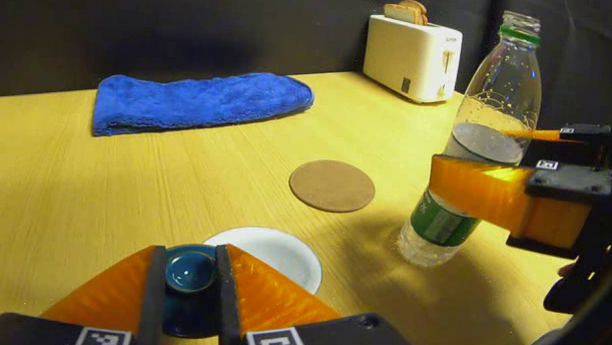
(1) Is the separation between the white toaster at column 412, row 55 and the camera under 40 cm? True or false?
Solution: false
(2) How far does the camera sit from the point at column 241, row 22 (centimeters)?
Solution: 52.9 cm
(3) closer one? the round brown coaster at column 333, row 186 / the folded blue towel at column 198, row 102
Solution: the round brown coaster
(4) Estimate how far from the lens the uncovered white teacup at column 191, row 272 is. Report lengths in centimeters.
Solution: 12.5 cm
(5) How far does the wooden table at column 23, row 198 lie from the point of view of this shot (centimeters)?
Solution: 23.8 cm
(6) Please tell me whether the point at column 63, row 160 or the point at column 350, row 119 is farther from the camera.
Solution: the point at column 350, row 119
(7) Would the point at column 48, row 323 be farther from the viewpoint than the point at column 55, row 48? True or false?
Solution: false
